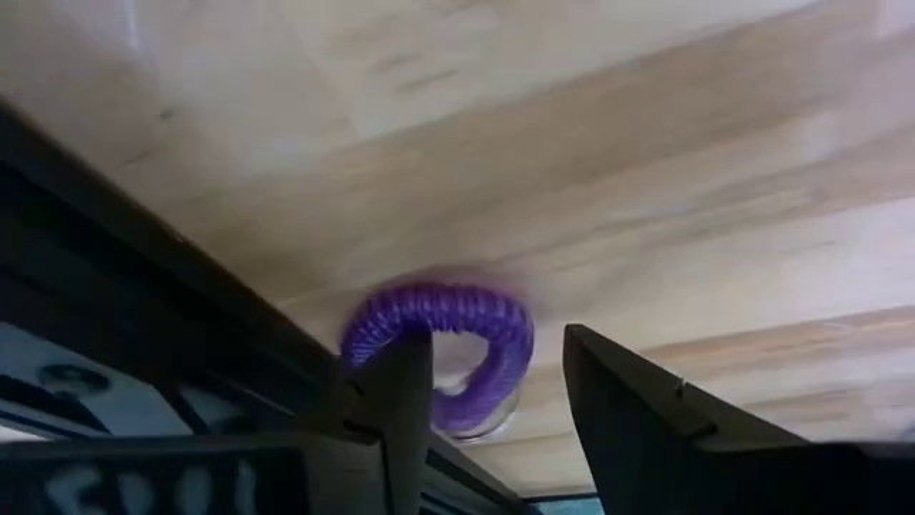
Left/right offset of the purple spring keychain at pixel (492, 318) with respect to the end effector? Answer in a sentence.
The arm's lateral step to align the jaws with the purple spring keychain at pixel (492, 318) is 4 millimeters left.
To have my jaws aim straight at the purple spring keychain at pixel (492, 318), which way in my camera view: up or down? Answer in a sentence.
In the camera picture, the jaws need to travel toward the purple spring keychain at pixel (492, 318) by going up.
